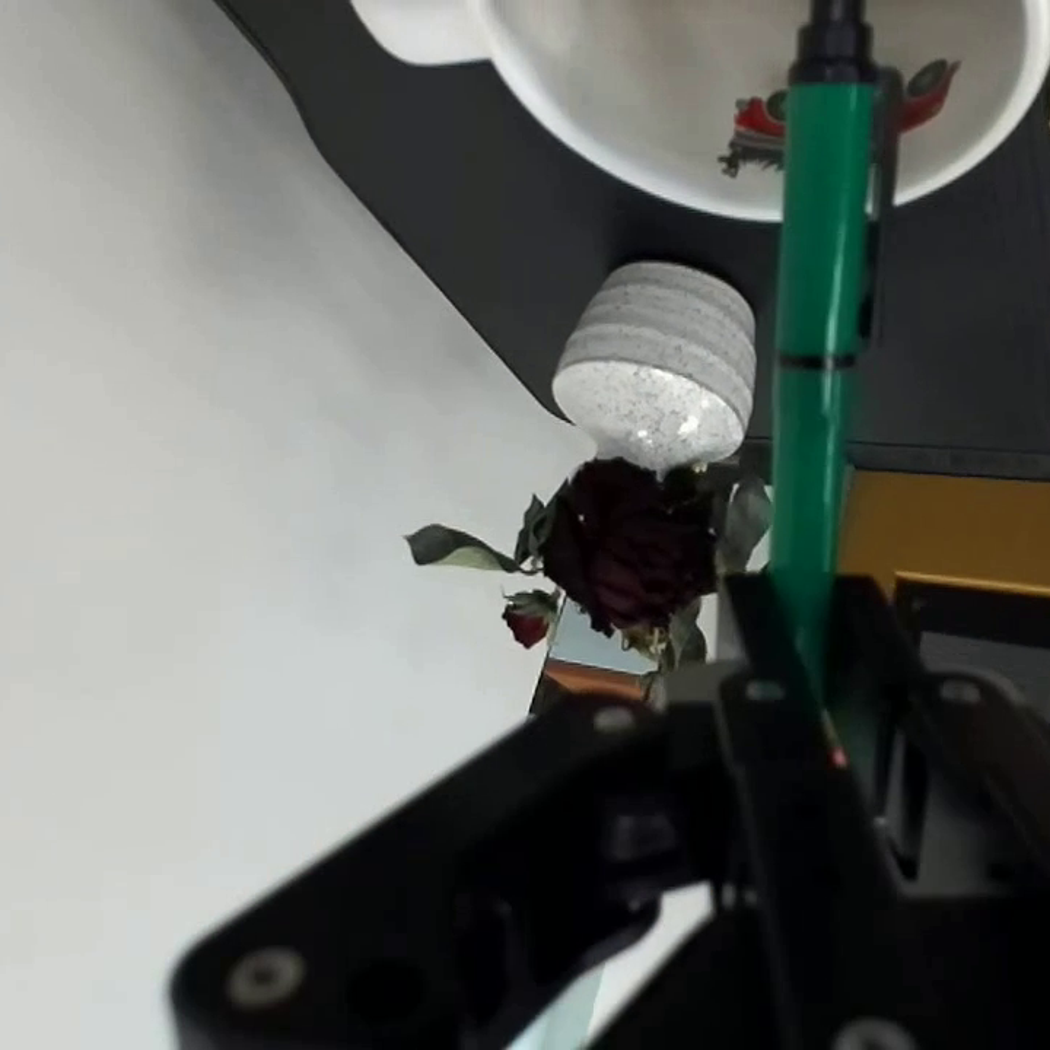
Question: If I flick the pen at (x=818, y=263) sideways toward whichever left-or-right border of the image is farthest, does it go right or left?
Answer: left

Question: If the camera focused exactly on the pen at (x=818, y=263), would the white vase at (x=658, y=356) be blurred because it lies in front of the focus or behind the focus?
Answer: behind the focus

